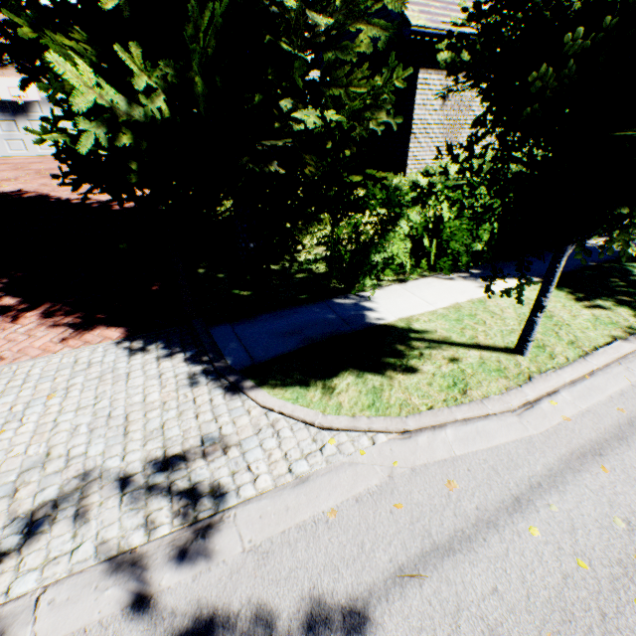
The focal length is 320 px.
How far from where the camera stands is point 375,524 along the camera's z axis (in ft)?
8.63

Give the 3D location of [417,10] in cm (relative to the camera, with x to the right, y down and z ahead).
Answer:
(251, -775, 801)

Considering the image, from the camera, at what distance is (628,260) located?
2.93 metres

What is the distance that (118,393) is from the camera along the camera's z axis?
3.90 m

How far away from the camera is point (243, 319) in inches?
209

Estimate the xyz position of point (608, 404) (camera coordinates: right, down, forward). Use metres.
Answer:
(3.48, 1.04, 3.80)

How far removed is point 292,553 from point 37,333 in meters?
5.18

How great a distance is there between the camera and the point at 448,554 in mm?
2447

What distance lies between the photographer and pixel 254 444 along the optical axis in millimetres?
3270

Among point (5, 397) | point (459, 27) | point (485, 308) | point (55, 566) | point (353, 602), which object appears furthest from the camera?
point (485, 308)

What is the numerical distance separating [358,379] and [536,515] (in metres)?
2.09

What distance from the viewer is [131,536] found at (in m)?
2.54

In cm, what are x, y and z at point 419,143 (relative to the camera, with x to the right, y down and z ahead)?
(304, -520, 948)

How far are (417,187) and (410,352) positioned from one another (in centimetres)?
225

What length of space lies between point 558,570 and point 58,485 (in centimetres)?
420

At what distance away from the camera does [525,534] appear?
256cm

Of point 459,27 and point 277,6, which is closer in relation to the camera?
point 459,27

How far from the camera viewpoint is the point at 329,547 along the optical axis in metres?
2.49

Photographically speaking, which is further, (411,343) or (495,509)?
(411,343)

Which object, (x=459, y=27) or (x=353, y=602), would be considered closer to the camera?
(x=353, y=602)

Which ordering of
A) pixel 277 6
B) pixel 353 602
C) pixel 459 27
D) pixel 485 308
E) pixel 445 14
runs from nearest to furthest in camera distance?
pixel 353 602 → pixel 459 27 → pixel 277 6 → pixel 485 308 → pixel 445 14

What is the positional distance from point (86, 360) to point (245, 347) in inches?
88.2

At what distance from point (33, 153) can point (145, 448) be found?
2399 centimetres
